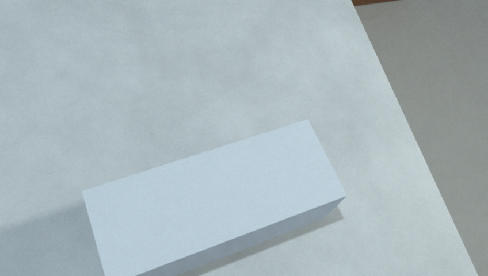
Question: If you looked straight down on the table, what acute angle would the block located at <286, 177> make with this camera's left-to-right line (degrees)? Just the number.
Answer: 22

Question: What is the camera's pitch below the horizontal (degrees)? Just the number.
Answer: 63

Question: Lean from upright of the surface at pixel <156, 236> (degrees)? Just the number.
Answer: 90

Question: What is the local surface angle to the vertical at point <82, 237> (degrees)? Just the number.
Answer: 90

